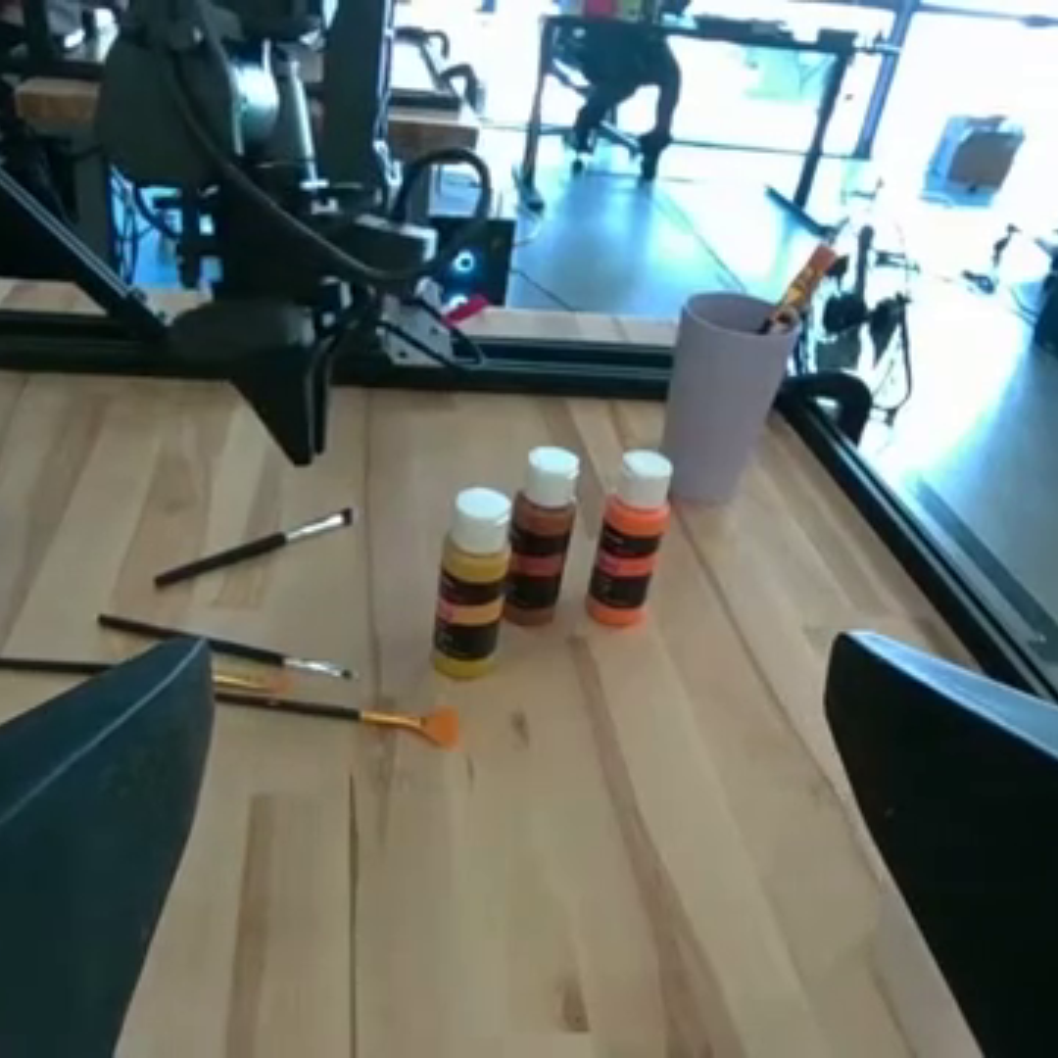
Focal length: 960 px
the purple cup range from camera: 606mm
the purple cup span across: 65mm
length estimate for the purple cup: 143mm
